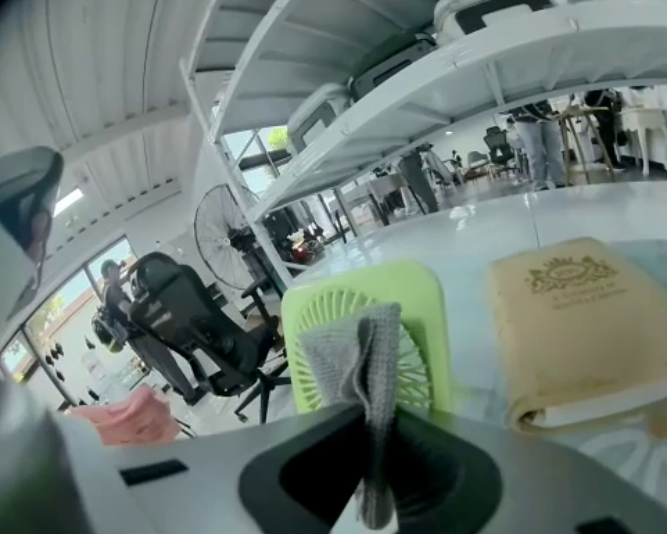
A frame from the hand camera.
Identify the one closer to the camera: the spot at (556, 192) or the spot at (455, 307).
The spot at (455, 307)
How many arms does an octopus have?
An octopus has eight arms.
Distance of the spot at (251, 415) from the lens? I need it in mm.
Around 1246 mm
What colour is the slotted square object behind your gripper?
Lime green
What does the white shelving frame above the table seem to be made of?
Painted metal
From where this photo was taken, how far away is the spot at (517, 271)? I need it in mm.
Around 183 mm
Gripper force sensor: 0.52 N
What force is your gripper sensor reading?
My gripper force sensor is reading 0.52 N.
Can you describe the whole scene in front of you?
My gripper is holding a grey cloth over a shiny, light-coloured tabletop, with a green slotted item and a tan book nearby. White shelving stands overhead, and a black office chair and a large fan are off to the left. Behind them is a bright, busy workspace with large windows and a few people.
Are the camera and the grey cloth at (355, 355) separated by more than 40 mm? Answer yes or no.
Yes
